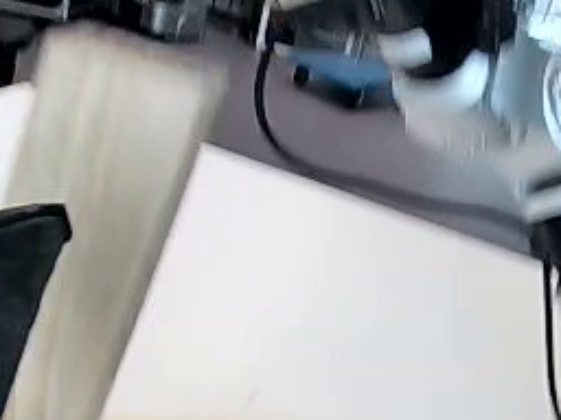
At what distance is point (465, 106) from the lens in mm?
288

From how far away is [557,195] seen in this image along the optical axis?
305 millimetres

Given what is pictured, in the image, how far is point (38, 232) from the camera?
0.093 m

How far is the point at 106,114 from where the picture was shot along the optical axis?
130mm

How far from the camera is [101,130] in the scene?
0.429 feet

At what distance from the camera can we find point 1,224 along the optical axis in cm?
8.8

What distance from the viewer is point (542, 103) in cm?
28.8
